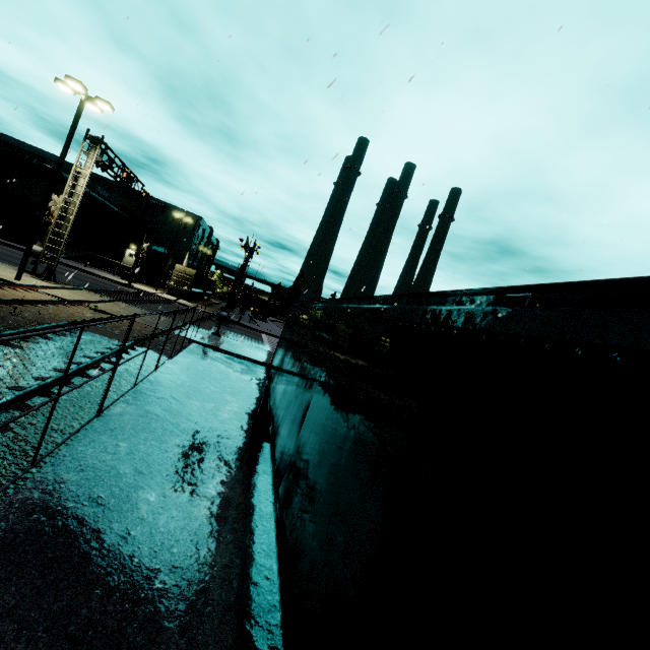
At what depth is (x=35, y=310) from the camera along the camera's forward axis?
12.0 metres

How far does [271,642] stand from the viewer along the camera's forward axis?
369 cm

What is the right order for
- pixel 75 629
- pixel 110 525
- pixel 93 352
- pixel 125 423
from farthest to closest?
pixel 93 352 → pixel 125 423 → pixel 110 525 → pixel 75 629

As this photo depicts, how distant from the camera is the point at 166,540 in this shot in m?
4.54

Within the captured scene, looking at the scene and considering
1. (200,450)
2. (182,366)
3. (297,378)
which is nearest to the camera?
(297,378)

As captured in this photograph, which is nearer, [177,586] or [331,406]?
[331,406]

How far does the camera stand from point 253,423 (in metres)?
10.1

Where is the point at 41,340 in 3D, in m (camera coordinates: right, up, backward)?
(-7.93, -0.44, -9.08)

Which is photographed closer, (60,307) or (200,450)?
(200,450)

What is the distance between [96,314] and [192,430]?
449 inches

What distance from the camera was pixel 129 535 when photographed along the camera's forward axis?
429 centimetres

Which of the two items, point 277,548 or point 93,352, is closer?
point 277,548

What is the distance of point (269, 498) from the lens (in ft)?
21.1

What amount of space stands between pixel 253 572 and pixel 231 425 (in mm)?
5071

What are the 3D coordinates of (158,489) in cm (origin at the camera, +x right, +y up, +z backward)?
(-277, -274, -543)

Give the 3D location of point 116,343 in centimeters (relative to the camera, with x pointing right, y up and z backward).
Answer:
(-733, -66, -1142)

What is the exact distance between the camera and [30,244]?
52.7 ft

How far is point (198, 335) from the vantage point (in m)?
19.3

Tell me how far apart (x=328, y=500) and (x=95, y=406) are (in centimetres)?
628

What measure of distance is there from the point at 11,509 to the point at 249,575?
2.99 meters

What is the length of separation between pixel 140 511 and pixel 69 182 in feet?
69.0

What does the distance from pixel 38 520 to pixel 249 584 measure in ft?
8.75

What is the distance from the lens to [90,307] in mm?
16297
